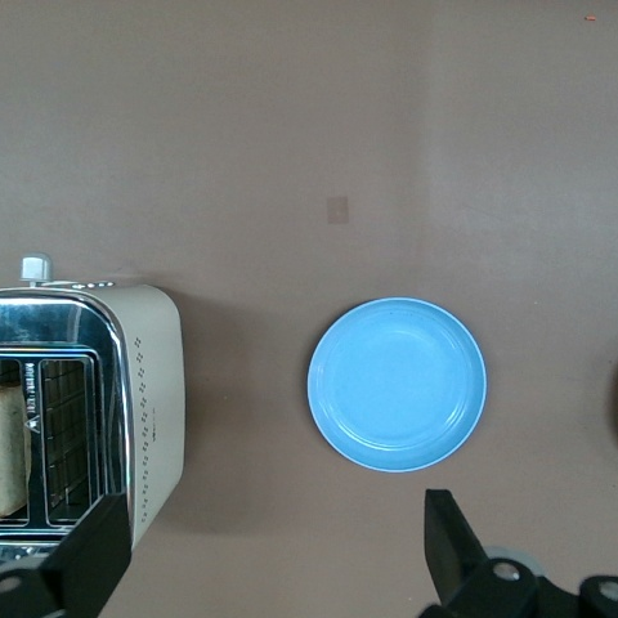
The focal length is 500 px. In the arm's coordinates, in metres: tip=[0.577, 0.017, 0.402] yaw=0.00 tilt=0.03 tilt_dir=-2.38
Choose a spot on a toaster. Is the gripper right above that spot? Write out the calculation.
Toaster: at (92, 350)
Spot straight below the gripper: (311, 329)
Offset right in the image ≈ -0.169 m
Offset up in the image ≈ 0.012 m, after correcting for the viewing angle (in raw pixels, the point is below the landing spot)
Image right, in the arm's axes = (cos(yaw), sin(yaw)) = (cos(0.00), sin(0.00)) = (1.000, 0.000)
Image up, in the arm's axes = (-sin(yaw), cos(yaw)) = (0.000, 1.000)
Move = offset right × image right + offset up × image up = -0.169 × (1.000, 0.000) + 0.012 × (0.000, 1.000) = (-0.169, 0.012) m
New position = tip + move = (0.577, 0.017) + (-0.169, 0.012) = (0.408, 0.029) m
Length of the move = √((-0.169)² + 0.012²) = 0.169 m
Lined up (within 0.02 m)? 0.169 ≥ 0.02, so no
